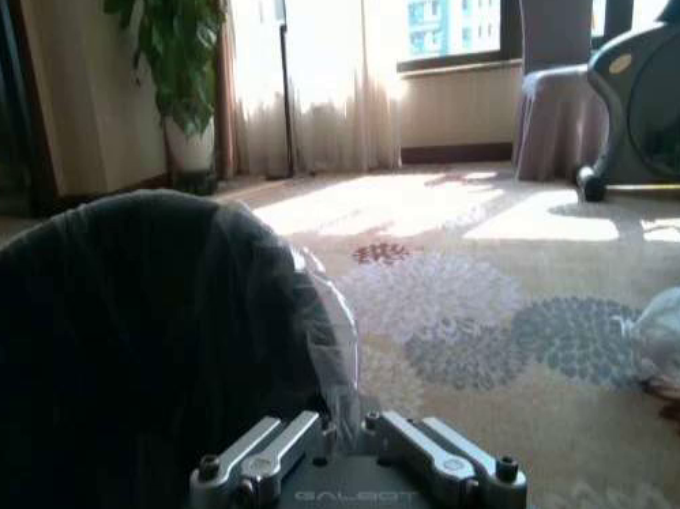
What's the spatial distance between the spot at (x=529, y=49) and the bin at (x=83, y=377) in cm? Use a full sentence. Taking depth into account, the spot at (x=529, y=49) and the bin at (x=83, y=377) are 296 cm apart.
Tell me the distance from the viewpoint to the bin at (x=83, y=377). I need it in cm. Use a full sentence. The camera sees the bin at (x=83, y=377) at a depth of 21 cm.
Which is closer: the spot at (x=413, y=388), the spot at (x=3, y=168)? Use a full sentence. Comparing the spot at (x=413, y=388) and the spot at (x=3, y=168), the smaller distance from the camera belongs to the spot at (x=413, y=388).
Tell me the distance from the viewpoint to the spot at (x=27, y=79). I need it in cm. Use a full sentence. The spot at (x=27, y=79) lies at roughly 268 cm from the camera.
